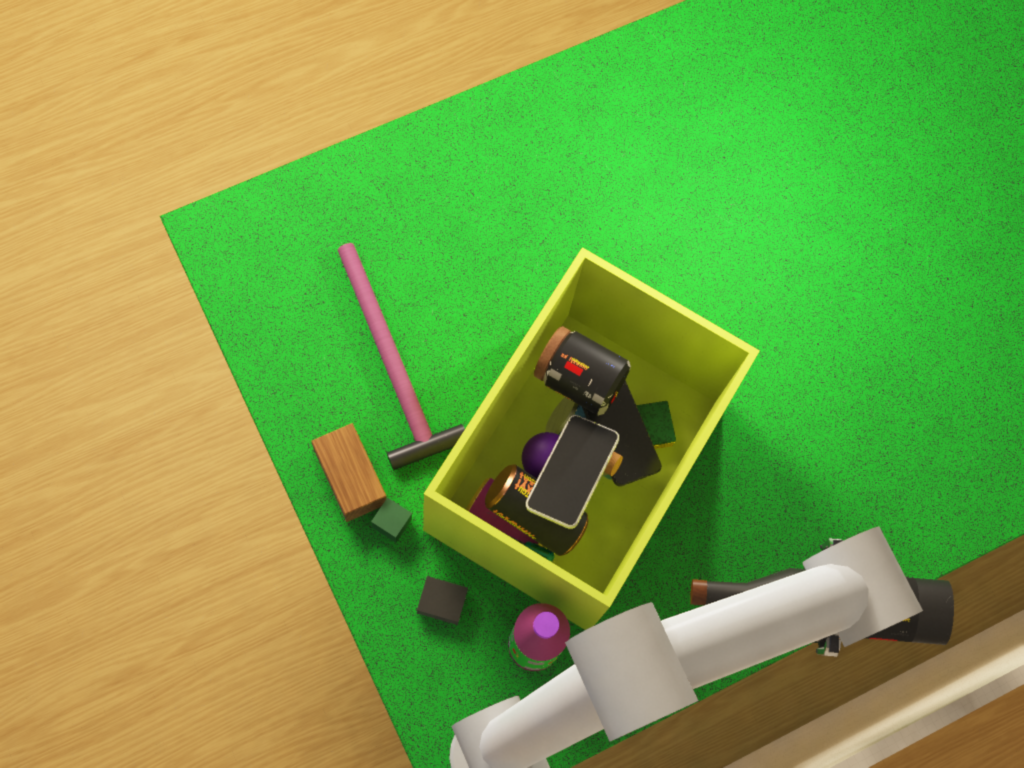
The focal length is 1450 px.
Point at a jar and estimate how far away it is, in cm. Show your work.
Position in the image: (582, 370)
Opposite edges: (544, 349), (618, 390)
Size in the image = √((618 − 544)² + (390 − 349)²) = 85 px
Real size ≈ 10.7 cm
Distance = focal length × real size / size in the image = 1450 × 10.7 / 85 = 182.5 cm
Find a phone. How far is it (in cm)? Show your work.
Position in the image: (572, 471)
Opposite edges: (548, 519), (596, 423)
Size in the image = √((596 − 548)² + (519 − 423)²) = 107 px
Real size ≈ 14.2 cm
Distance = focal length × real size / size in the image = 1450 × 14.2 / 107 = 192.4 cm
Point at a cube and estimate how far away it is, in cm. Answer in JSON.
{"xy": [391, 520], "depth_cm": 191.8}
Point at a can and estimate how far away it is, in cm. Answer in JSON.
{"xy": [515, 511], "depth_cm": 181.2}
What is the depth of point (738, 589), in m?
1.723
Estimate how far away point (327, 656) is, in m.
2.798
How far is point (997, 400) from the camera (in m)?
2.064
